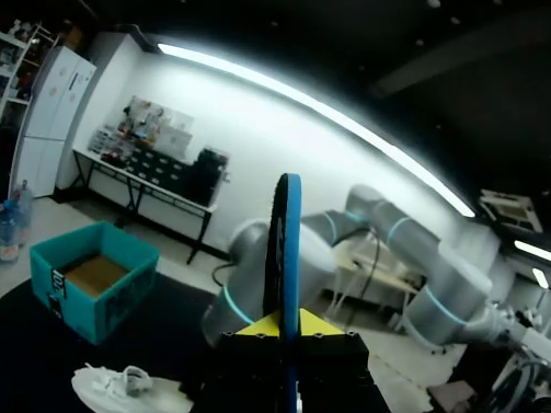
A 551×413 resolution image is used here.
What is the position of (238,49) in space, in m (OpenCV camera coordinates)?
(-0.546, -2.153, 2.623)

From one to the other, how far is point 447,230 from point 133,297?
4.934m

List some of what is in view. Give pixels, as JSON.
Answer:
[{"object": "thin blue strip", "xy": [288, 249]}]

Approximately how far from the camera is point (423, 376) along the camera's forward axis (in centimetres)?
185.9

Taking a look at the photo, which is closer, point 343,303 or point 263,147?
point 263,147

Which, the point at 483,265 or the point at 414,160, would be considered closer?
the point at 414,160

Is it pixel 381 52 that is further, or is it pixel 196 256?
pixel 196 256

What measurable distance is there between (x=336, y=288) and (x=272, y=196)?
168.6 cm

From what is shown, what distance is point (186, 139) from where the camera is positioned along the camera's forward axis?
2.625 metres

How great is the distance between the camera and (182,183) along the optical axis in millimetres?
2650

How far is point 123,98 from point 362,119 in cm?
358.0

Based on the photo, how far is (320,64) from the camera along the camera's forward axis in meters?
2.724

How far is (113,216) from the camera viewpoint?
9.340 ft

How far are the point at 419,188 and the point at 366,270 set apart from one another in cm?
180.7

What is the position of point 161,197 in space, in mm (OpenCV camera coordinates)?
(-1643, -147, 3054)

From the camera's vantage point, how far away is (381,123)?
2960 mm

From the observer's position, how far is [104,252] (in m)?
0.735

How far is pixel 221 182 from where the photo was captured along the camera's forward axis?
114.68 inches
